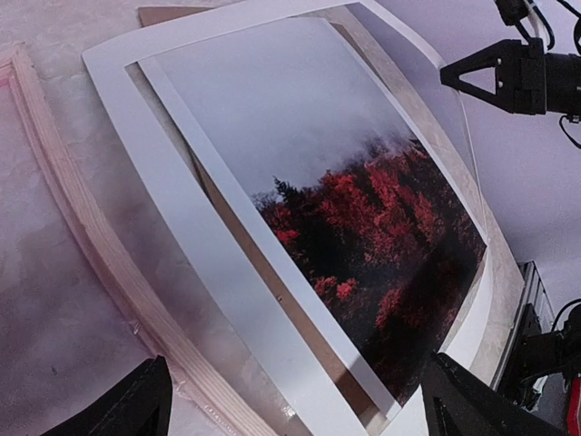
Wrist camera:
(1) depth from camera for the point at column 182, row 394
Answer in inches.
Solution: approx. 6.3 in
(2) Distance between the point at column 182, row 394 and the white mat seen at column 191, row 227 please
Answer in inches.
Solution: approx. 4.1 in
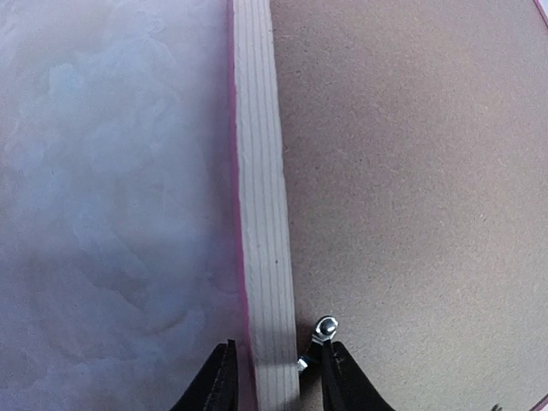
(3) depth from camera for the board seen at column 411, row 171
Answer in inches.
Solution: approx. 4.7 in
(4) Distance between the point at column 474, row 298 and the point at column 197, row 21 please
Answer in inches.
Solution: approx. 7.0 in
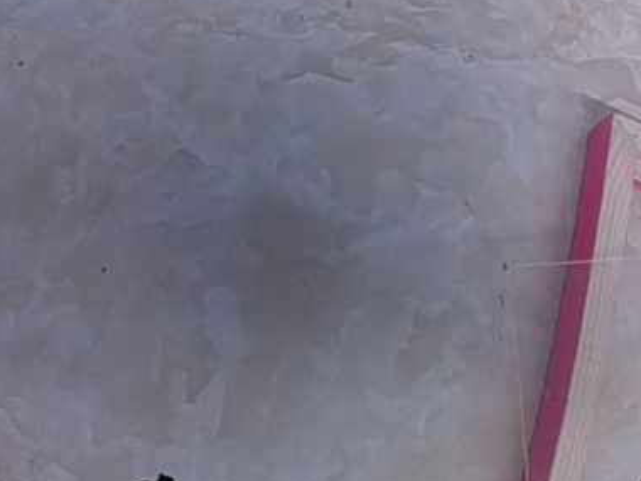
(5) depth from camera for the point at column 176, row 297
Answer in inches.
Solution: approx. 8.1 in
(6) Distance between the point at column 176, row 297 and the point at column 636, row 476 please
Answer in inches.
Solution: approx. 7.6 in
